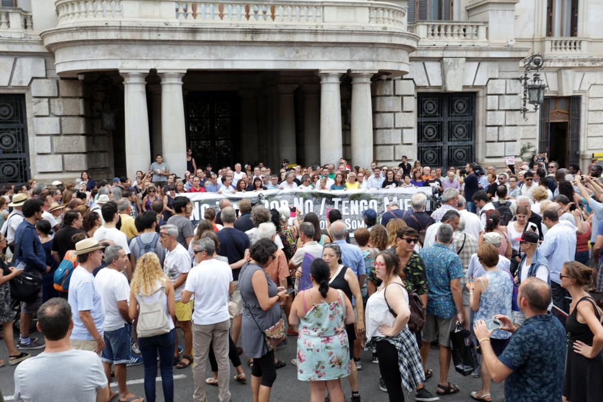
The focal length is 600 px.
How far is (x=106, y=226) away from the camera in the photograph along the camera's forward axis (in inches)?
322

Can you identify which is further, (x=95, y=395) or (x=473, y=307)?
(x=473, y=307)

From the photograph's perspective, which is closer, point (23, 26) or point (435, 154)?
point (23, 26)

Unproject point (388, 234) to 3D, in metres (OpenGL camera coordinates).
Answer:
(1.03, -0.40, -7.21)

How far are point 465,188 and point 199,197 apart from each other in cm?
701

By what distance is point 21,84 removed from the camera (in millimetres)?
17875

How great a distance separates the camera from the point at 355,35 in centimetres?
1770

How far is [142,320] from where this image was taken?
596 centimetres

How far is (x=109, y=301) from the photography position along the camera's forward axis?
6.26 meters

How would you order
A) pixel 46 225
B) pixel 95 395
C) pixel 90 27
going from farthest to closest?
1. pixel 90 27
2. pixel 46 225
3. pixel 95 395

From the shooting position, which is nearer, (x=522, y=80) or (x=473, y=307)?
(x=473, y=307)

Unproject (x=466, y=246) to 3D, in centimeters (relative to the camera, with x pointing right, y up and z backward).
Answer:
(205, -56, -750)

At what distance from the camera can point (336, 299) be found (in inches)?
220

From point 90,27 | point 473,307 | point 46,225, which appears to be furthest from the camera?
point 90,27

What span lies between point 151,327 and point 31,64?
1458 centimetres

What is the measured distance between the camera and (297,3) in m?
17.6

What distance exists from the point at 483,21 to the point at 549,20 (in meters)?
4.74

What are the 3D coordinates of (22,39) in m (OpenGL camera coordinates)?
(-8.12, 4.71, -17.58)

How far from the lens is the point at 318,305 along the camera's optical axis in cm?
551

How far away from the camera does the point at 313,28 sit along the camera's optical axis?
56.9 feet

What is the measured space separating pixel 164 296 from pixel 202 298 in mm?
395

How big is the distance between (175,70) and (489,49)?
11.6m

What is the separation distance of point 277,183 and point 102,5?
23.2 ft
